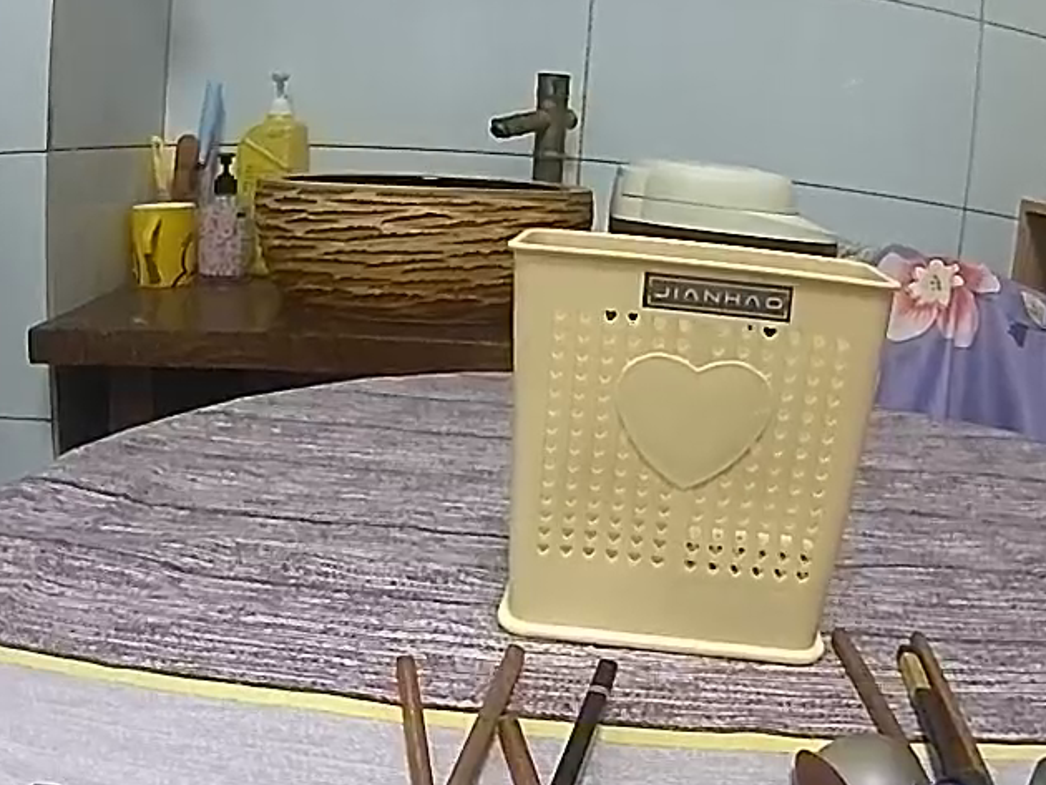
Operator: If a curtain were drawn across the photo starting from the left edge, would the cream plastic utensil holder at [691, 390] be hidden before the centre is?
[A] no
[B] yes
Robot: A
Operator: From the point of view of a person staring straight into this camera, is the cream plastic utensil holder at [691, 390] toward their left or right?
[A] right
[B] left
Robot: B
